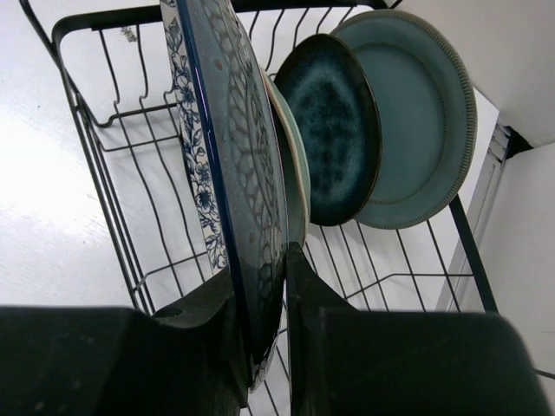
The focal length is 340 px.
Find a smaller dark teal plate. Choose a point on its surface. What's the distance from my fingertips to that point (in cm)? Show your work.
Where the fingertips would meet: pixel (271, 249), depth ≈ 14.9 cm
Smaller dark teal plate: pixel (321, 80), depth ≈ 35.4 cm
Ahead = object depth − fingertip depth = 35.4 − 14.9 = 20.5 cm
Right of the fingertips ≈ 4.4 cm
Down from the fingertips ≈ -15.0 cm
Total distance = √(ahead² + right² + down²) = √(20.5² + 4.4² + (-15.0)²) = 25.8 cm
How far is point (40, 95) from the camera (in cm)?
35.0
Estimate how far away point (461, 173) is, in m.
0.294
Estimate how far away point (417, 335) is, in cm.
3.2
